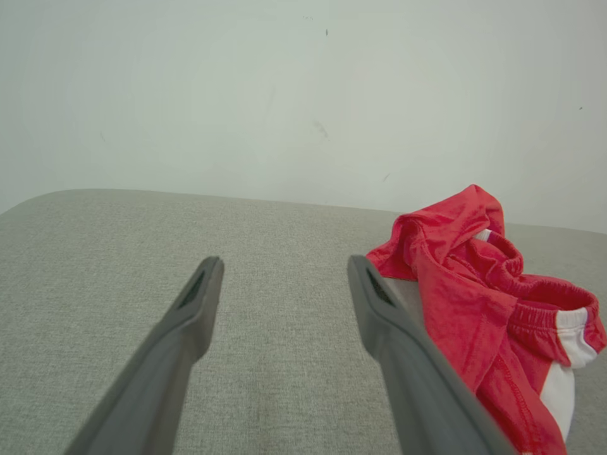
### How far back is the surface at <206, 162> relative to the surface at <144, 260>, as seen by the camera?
Close to 31.7 centimetres.

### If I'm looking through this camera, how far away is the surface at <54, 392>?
Depth: 16.7 centimetres.

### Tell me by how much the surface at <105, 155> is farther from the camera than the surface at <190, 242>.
Approximately 25.7 centimetres.

